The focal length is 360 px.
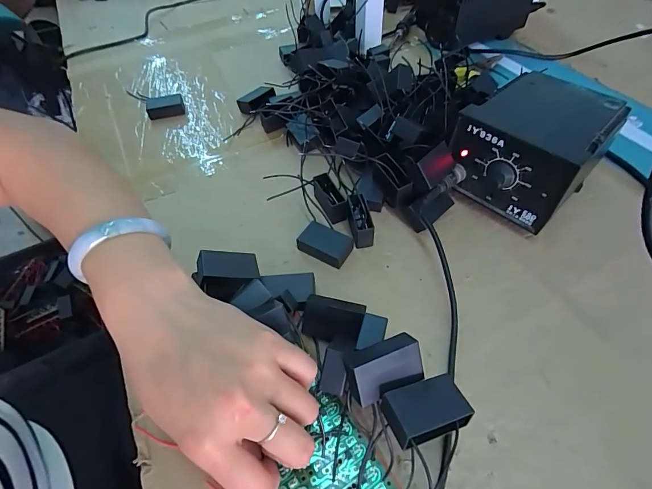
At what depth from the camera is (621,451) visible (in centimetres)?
24.3

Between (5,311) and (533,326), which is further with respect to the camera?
(5,311)

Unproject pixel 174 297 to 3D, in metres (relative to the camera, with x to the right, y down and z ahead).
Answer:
(-0.090, 0.031, 0.212)

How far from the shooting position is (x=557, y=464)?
241 millimetres

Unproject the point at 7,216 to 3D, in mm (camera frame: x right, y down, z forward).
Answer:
(-1225, -106, 1374)

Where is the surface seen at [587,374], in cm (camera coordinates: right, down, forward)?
(20.1, 10.0, 27.5)

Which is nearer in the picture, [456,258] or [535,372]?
[535,372]

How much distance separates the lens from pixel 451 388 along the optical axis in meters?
0.229

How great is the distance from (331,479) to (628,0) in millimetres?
957

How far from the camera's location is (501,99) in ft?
1.128

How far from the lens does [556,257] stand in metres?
0.339

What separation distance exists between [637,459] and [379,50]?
0.502 m

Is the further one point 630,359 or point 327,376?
point 630,359

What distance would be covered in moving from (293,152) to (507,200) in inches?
9.72

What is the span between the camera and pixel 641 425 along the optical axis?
250 millimetres

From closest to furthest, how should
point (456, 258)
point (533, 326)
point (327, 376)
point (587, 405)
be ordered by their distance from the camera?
point (327, 376) → point (587, 405) → point (533, 326) → point (456, 258)

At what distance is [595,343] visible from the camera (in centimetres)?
28.7

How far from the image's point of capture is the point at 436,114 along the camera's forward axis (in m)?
0.394

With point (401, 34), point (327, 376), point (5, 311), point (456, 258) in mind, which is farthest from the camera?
point (5, 311)

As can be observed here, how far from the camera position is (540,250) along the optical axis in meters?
0.347

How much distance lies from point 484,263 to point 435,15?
0.463 metres

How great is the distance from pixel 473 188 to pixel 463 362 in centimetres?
17.6

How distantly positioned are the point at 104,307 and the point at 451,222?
310 mm
